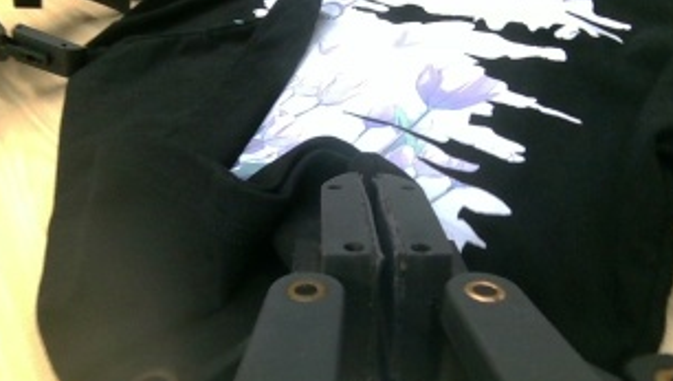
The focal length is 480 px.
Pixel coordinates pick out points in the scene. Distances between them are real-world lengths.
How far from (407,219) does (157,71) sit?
0.743 ft

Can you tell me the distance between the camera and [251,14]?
29.4 centimetres

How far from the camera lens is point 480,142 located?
0.18 m

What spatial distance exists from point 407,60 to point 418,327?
169mm

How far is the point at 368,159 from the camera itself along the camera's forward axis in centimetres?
17.5

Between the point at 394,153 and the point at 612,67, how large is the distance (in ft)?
0.30

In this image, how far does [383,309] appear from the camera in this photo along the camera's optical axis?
0.08 m

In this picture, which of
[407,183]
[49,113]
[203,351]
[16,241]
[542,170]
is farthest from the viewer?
[49,113]

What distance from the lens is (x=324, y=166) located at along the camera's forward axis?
0.17 m

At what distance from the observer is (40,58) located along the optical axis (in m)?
0.27

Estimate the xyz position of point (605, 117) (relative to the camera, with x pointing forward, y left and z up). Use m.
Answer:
(0.174, -0.098, 0.026)

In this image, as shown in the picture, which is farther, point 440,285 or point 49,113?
point 49,113

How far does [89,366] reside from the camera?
15.3cm

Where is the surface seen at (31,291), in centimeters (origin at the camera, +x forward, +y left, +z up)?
(19.1, 12.3, -4.1)

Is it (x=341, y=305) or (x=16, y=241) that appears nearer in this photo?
(x=341, y=305)

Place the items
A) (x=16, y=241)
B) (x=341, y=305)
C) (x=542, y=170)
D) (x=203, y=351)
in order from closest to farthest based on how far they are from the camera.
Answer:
(x=341, y=305)
(x=203, y=351)
(x=542, y=170)
(x=16, y=241)

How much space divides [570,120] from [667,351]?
0.282 ft

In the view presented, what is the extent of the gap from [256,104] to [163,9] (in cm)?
13.3

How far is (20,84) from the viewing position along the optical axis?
0.31 meters

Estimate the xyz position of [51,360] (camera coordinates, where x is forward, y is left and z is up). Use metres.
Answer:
(0.161, 0.097, -0.058)

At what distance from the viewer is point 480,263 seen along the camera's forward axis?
0.15 metres

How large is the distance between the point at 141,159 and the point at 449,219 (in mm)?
113

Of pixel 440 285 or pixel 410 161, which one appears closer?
pixel 440 285
